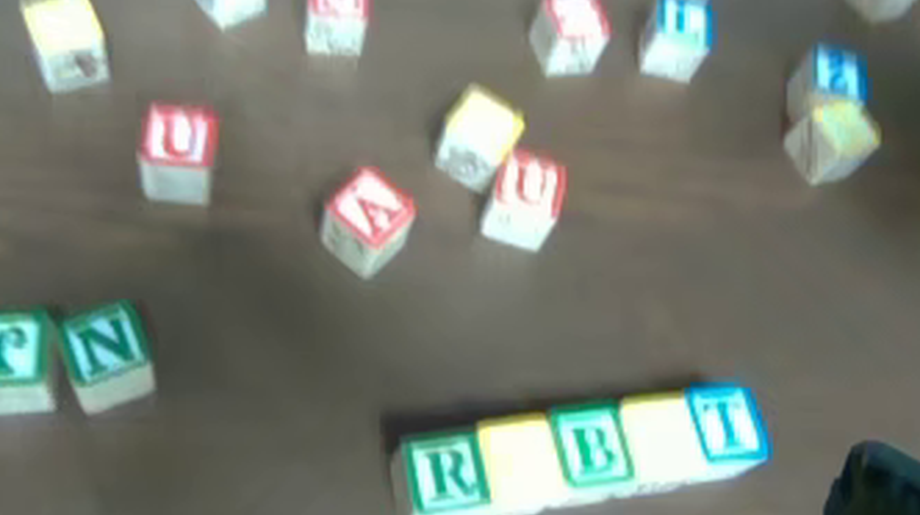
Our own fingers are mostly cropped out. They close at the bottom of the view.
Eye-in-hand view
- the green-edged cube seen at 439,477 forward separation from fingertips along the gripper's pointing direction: 18.3 centimeters
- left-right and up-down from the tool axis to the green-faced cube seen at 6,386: 13.9 centimeters to the left; 14.2 centimeters down
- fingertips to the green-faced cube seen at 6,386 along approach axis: 19.2 centimeters
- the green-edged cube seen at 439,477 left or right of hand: right
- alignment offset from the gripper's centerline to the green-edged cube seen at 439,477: 2.1 centimeters to the right; 17.7 centimeters down
